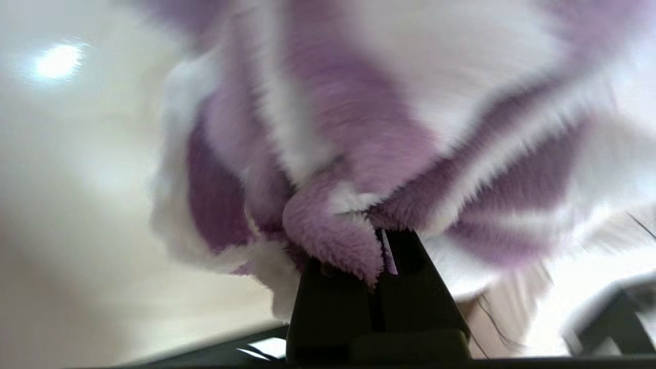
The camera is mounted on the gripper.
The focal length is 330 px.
The spot at pixel x=218, y=318 is at a depth of 168 millimetres.
Seen from the camera, the spot at pixel x=209, y=299 lies at a depth of 159 millimetres.
A string stretched from the spot at pixel x=218, y=318 to the spot at pixel x=209, y=299 would measure 15 millimetres.
